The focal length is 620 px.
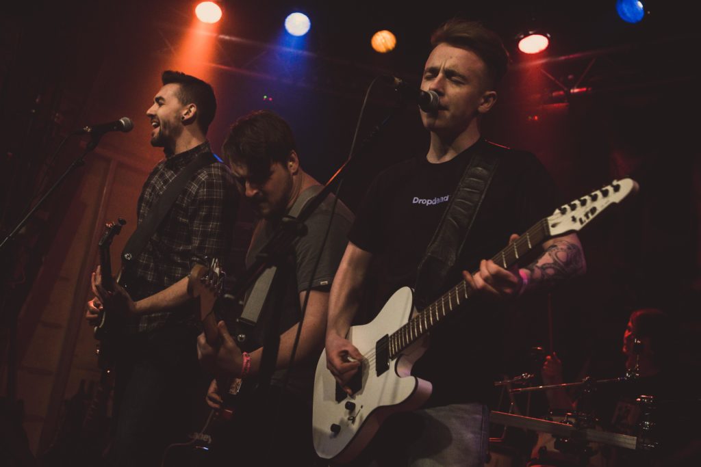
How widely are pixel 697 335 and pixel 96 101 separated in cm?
687

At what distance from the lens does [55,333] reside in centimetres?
679

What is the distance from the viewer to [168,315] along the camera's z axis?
3.28 metres

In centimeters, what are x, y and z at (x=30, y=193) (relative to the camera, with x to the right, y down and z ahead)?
(-278, -35, 538)

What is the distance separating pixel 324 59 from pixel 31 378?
15.4ft

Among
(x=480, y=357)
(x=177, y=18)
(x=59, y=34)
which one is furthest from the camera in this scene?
(x=177, y=18)

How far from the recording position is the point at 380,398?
2221mm

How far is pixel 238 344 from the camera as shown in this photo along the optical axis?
3191mm

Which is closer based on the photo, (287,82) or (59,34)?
(59,34)

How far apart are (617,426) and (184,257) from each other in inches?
151

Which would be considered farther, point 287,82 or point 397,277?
point 287,82

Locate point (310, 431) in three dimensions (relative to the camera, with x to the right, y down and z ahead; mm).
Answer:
(-187, 925, 2900)

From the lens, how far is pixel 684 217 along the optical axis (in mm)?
6406

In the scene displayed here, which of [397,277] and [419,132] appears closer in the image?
[397,277]

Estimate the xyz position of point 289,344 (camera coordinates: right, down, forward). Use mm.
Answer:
(-281, 509, 2848)

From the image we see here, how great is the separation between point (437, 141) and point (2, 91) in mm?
4350

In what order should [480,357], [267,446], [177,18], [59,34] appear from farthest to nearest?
1. [177,18]
2. [59,34]
3. [267,446]
4. [480,357]

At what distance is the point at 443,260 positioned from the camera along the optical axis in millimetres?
2303

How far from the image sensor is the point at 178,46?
23.3 ft

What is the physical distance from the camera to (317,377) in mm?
2773

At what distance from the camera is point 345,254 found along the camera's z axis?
2.90 metres

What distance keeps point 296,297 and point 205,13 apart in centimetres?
481

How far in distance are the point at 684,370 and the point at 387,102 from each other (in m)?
4.28
